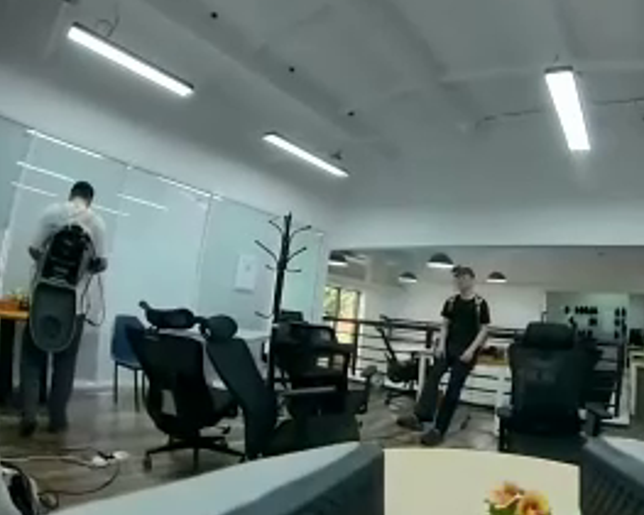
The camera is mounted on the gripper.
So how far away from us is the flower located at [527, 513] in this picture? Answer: 0.382 m
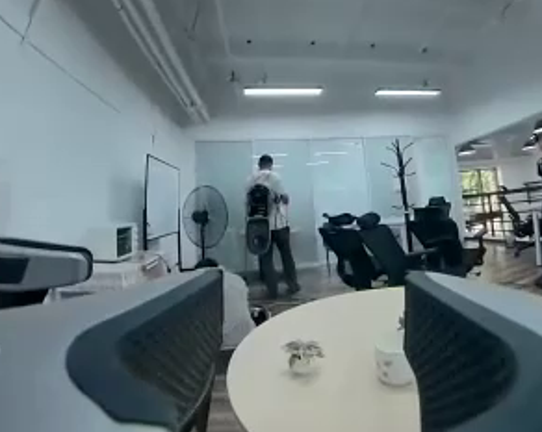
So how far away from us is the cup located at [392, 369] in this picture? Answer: 0.547 m
